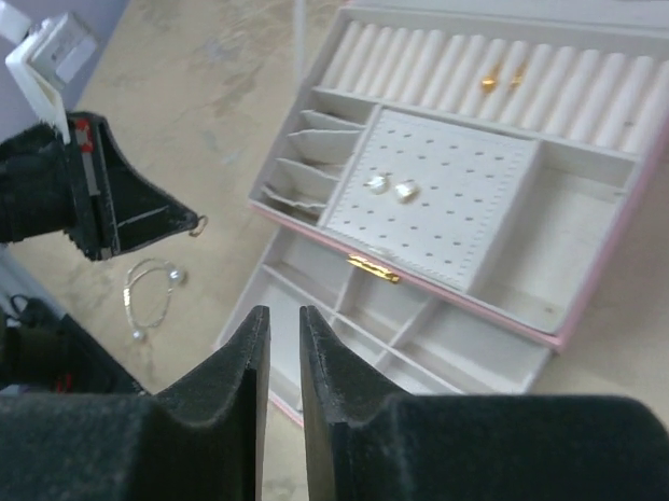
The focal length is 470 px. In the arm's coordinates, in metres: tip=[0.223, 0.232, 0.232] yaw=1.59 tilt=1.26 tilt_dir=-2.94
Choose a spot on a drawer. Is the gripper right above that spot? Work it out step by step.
Drawer: pixel (503, 112)
Where the gripper would land: (445, 369)
Gap right in the picture ≈ 0.066 m
Gap up in the picture ≈ 0.146 m
Picture right, in the arm's axes = (cos(yaw), sin(yaw)) = (cos(1.59), sin(1.59)) = (-0.019, 1.000)
Picture up, in the arm's axes = (-sin(yaw), cos(yaw)) = (-1.000, -0.019)
Move = gap right * picture right + gap up * picture up = 0.066 * (-0.019, 1.000) + 0.146 * (-1.000, -0.019) = (-0.147, 0.063) m
Target = tip + move = (0.223, 0.232) + (-0.147, 0.063) = (0.076, 0.295) m
Distance to move = sqrt((-0.147)^2 + 0.063^2) = 0.160 m
Lined up (within 0.02 m)? 0.160 >= 0.02, so no
